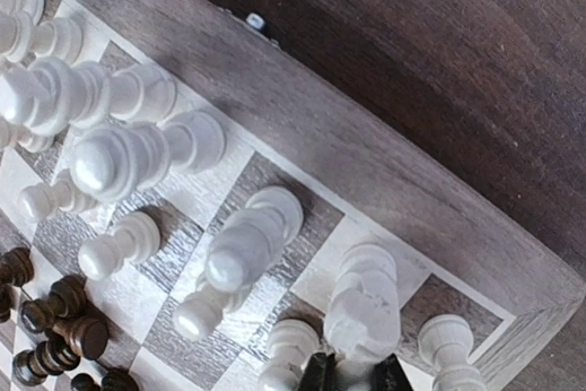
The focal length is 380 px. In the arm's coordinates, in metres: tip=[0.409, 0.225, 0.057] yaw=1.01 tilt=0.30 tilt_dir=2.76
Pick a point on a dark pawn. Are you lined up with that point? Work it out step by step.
Dark pawn: at (66, 302)
Where the gripper would land: (355, 369)
Offset right in the image ≈ -0.105 m
Offset up in the image ≈ 0.005 m
Image right, in the arm's axes = (cos(yaw), sin(yaw)) = (cos(1.01), sin(1.01)) = (0.532, 0.847)
Image up, in the arm's axes = (-sin(yaw), cos(yaw)) = (-0.847, 0.532)
Move = offset right × image right + offset up × image up = -0.105 × (0.532, 0.847) + 0.005 × (-0.847, 0.532) = (-0.060, -0.086) m
New position = tip + move = (0.409, 0.225) + (-0.060, -0.086) = (0.349, 0.139) m
Length of the move = √((-0.060)² + (-0.086)²) = 0.105 m
Lined up (within 0.02 m)? 0.105 ≥ 0.02, so no
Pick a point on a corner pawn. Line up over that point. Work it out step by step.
Corner pawn: at (133, 239)
Where the gripper would land: (355, 369)
Offset right in the image ≈ -0.064 m
Offset up in the image ≈ 0.033 m
Image right, in the arm's axes = (cos(yaw), sin(yaw)) = (cos(1.01), sin(1.01)) = (0.532, 0.847)
Image up, in the arm's axes = (-sin(yaw), cos(yaw)) = (-0.847, 0.532)
Move = offset right × image right + offset up × image up = -0.064 × (0.532, 0.847) + 0.033 × (-0.847, 0.532) = (-0.062, -0.037) m
New position = tip + move = (0.409, 0.225) + (-0.062, -0.037) = (0.347, 0.188) m
Length of the move = √((-0.062)² + (-0.037)²) = 0.072 m
Lined up before the move (within 0.02 m)? 0.072 ≥ 0.02, so no
